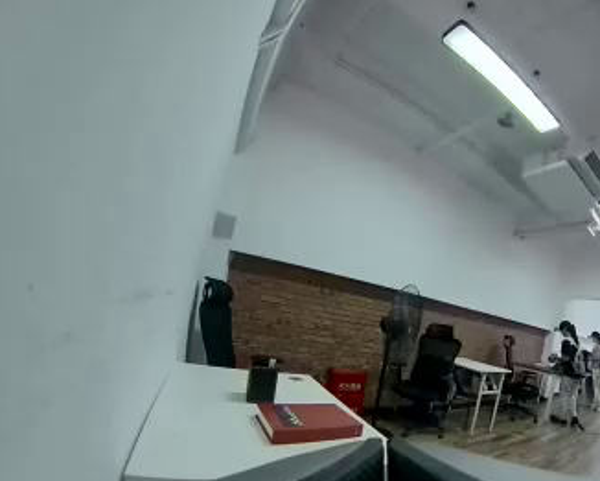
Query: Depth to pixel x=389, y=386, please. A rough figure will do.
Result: I'd say 8ft.
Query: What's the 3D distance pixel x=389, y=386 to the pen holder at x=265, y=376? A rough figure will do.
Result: Approximately 7ft.
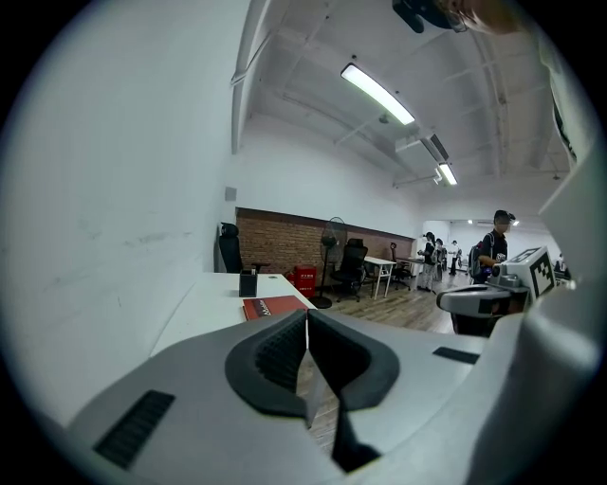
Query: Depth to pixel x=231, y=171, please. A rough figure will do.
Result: I'd say 5ft.
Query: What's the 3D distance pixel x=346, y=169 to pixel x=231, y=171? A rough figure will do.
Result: Approximately 7ft.
